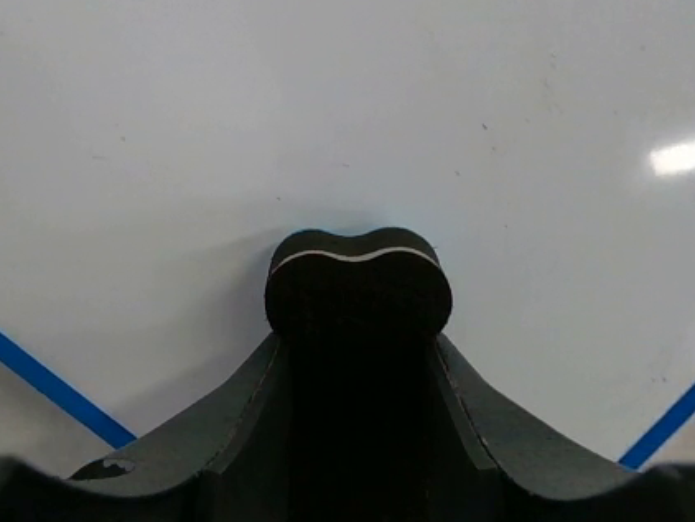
please estimate depth for the black bone-shaped eraser seen at (359, 361)
about 0.134m
please estimate depth for the surface at (534, 55)
about 0.147m
please estimate depth for the surface at (150, 338)
about 0.152m
please estimate depth for the surface at (274, 511)
about 0.113m
please estimate depth for the surface at (376, 318)
about 0.132m
